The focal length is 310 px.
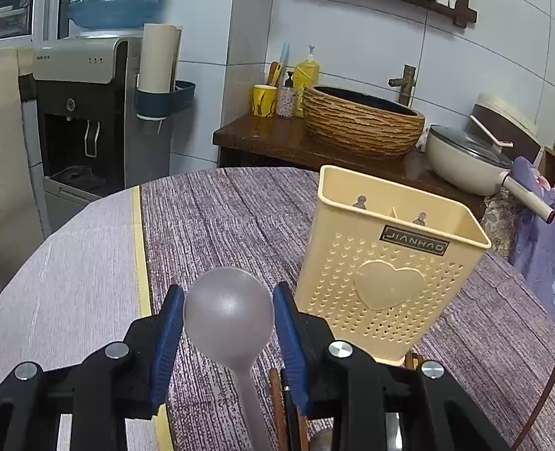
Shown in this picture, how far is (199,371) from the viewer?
236 millimetres

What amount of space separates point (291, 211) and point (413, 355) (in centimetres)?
28.8

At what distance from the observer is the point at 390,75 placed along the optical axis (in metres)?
1.025

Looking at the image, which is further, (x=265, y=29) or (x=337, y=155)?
(x=265, y=29)

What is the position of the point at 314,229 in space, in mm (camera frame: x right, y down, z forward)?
(26, 3, 215)

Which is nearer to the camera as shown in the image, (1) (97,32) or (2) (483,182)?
(1) (97,32)

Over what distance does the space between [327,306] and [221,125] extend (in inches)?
28.99

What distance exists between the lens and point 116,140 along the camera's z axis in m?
0.652

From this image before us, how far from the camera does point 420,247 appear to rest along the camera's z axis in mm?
204

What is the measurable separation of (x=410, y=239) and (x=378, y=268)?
3.3cm

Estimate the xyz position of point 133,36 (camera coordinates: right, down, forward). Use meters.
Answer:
(-0.314, -0.433, 0.561)

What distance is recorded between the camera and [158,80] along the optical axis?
0.614 meters

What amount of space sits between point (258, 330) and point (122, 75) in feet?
2.238

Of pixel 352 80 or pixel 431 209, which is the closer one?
pixel 431 209

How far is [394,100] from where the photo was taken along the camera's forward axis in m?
1.063

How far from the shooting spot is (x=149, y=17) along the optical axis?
63.7 cm

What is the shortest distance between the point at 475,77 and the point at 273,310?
1276mm

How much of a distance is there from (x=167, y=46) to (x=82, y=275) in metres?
0.538

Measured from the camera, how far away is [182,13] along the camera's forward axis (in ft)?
2.312

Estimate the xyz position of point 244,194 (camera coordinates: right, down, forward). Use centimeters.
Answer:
(-5.5, -5.1, 51.2)

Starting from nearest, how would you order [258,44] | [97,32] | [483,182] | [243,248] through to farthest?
[243,248] < [97,32] < [483,182] < [258,44]

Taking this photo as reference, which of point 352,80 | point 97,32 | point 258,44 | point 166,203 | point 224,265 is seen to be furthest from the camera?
point 352,80

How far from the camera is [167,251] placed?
353 millimetres
